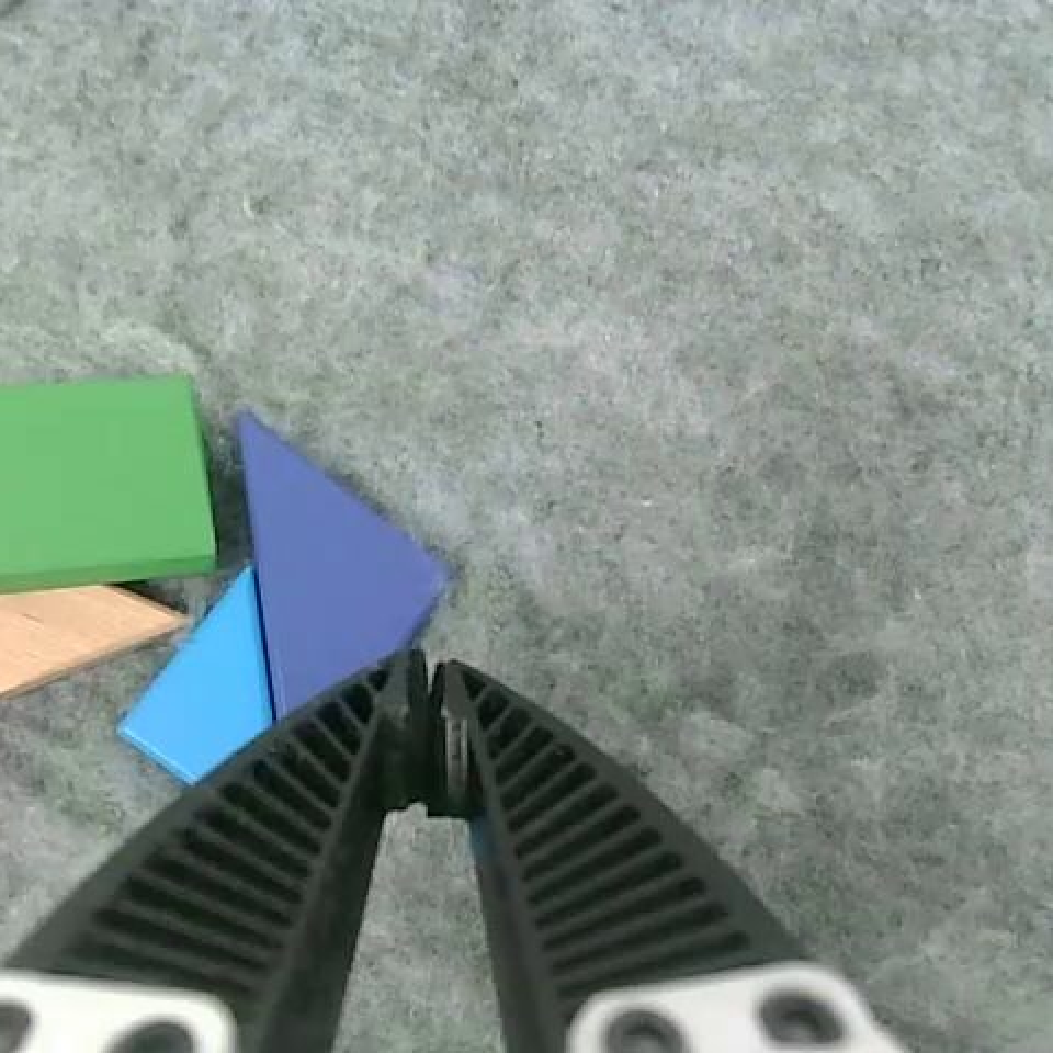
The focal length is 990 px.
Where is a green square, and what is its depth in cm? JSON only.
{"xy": [95, 488], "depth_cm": 16.2}
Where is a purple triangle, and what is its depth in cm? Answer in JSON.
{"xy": [347, 591], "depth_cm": 17.1}
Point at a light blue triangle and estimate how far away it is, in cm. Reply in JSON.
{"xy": [202, 711], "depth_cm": 16.1}
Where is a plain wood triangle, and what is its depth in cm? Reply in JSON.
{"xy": [27, 637], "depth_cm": 16.1}
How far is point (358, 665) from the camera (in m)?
0.17
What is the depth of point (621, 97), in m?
0.22
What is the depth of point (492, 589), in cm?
18.3
